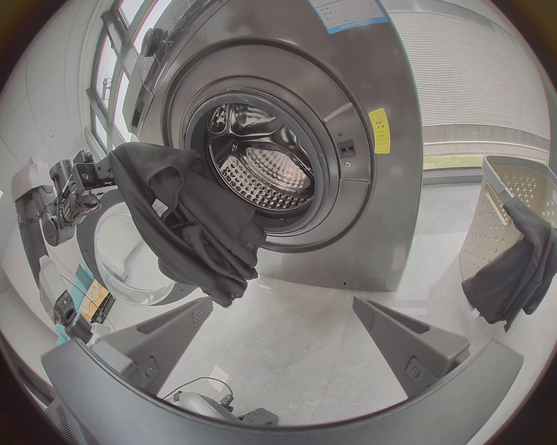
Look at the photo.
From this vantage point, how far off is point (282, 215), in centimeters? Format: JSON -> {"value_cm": 41.5}
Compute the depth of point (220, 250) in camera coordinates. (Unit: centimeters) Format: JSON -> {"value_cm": 26.7}
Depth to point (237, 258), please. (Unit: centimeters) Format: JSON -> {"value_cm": 28.9}
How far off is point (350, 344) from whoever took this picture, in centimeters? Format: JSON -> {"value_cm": 34.4}
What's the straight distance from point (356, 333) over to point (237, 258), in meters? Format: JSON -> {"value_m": 0.417}
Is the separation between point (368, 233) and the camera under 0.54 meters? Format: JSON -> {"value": true}
